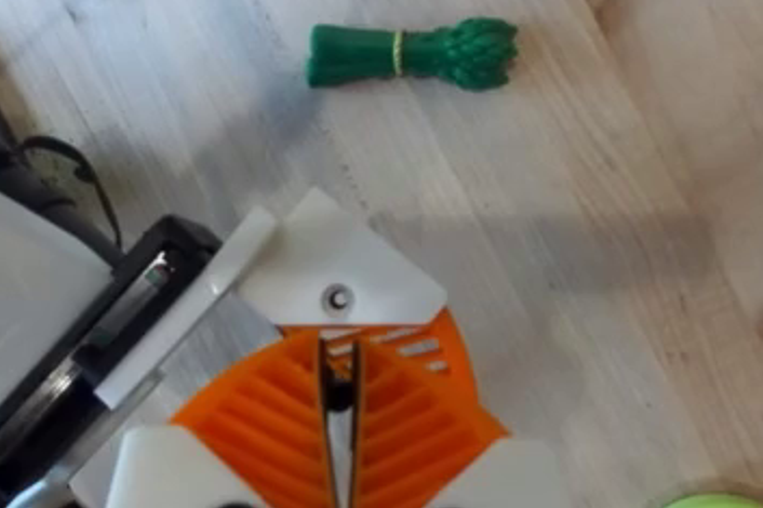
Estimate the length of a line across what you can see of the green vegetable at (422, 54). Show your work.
True size ≈ 9.7 cm
Opposite edges: (310, 54), (517, 54)
Size in the image = 517 - 310 = 207 px
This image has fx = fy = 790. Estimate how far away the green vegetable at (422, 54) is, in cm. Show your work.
Depth = focal length · true size / size in the image = 790 · 9.7 / 207 = 37.0 cm
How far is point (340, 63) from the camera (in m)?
0.381
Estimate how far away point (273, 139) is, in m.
0.403
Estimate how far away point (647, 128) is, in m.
0.378
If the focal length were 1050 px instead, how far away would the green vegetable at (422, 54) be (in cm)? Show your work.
Depth = focal length · true size / size in the image = 1050 · 9.7 / 207 = 49.2 cm
